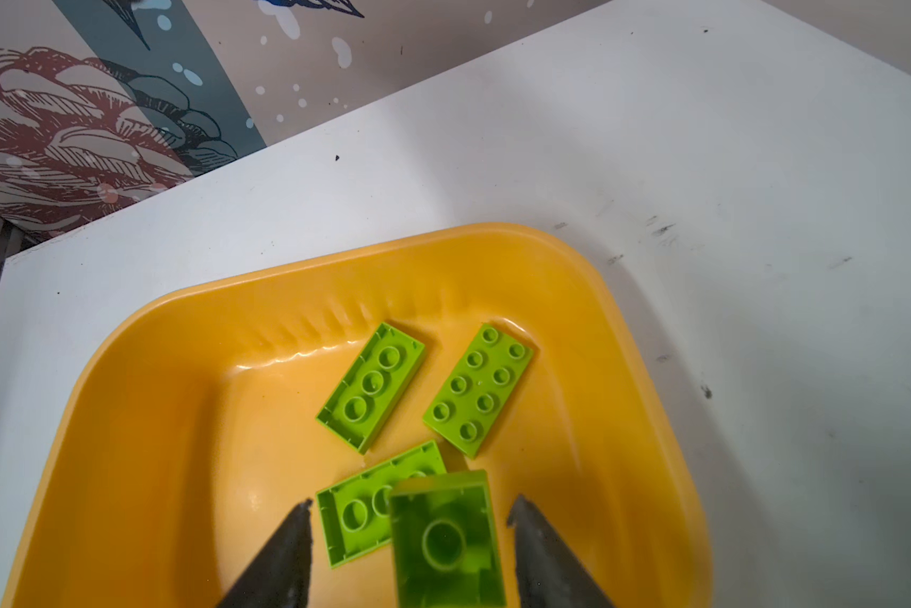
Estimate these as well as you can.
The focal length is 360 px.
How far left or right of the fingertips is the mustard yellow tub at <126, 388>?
14.5 centimeters left
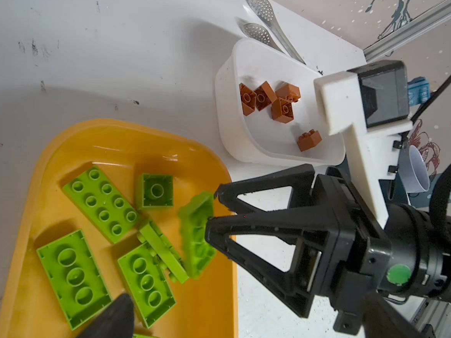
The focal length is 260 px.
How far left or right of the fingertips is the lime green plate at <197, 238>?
4.1 centimeters left
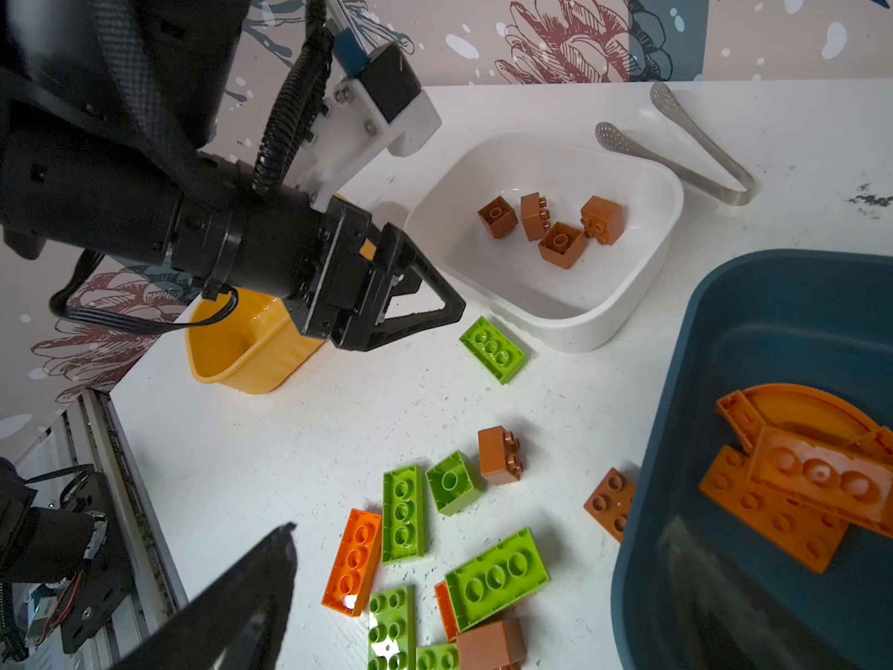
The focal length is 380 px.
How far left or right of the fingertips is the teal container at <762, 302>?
19.2 centimeters right
